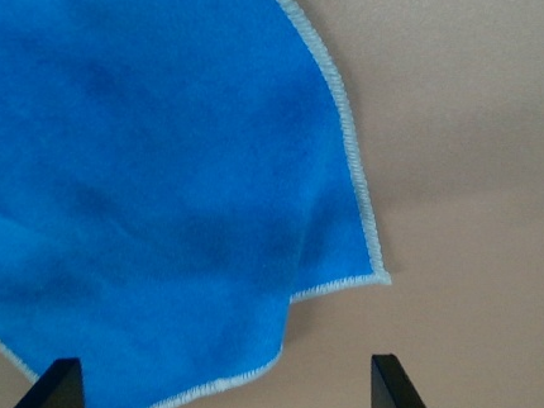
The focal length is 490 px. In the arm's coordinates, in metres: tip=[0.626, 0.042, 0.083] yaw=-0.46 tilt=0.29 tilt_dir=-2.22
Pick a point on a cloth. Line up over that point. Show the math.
Cloth: at (104, 141)
Spot straight below the gripper: (246, 240)
Error right in the image: about -0.064 m
Error up in the image: about 0.051 m
Image right, in the arm's axes = (cos(yaw), sin(yaw)) = (cos(-0.46), sin(-0.46)) = (0.896, -0.444)
Image up, in the arm's axes = (-sin(yaw), cos(yaw)) = (0.444, 0.896)
Move = error right * image right + error up * image up = -0.064 * (0.896, -0.444) + 0.051 * (0.444, 0.896) = (-0.035, 0.074) m
Target = tip + move = (0.626, 0.042) + (-0.035, 0.074) = (0.591, 0.116) m
Length of the move = sqrt((-0.035)^2 + 0.074^2) = 0.082 m
Already lined up (within 0.02 m)? 0.082 >= 0.02, so no
